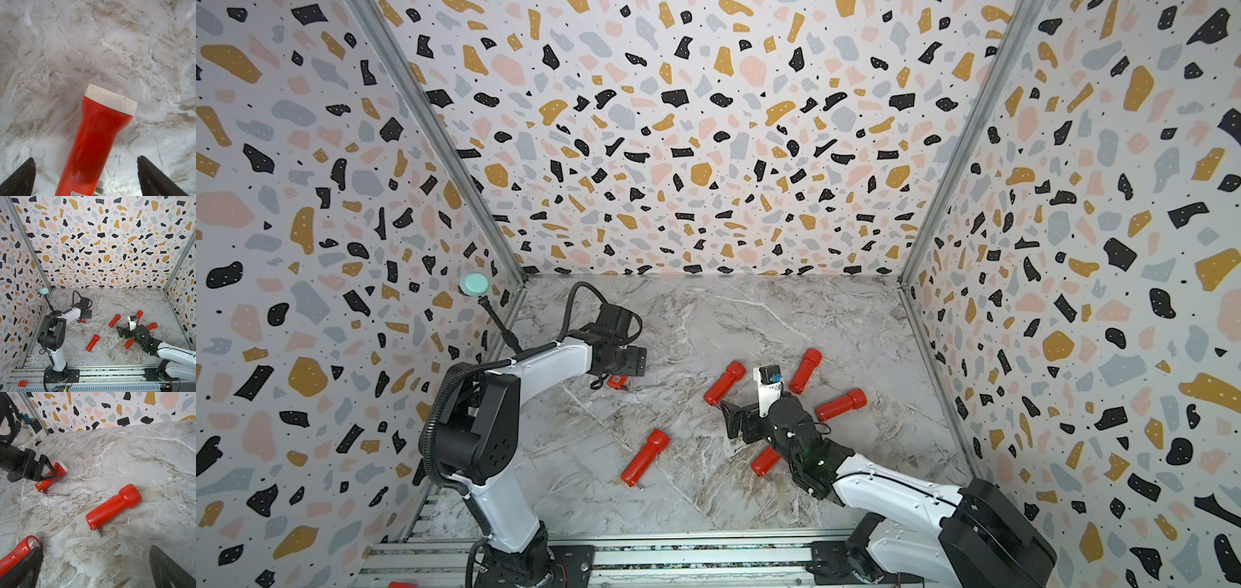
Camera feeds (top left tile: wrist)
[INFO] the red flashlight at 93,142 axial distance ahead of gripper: 1 centimeter
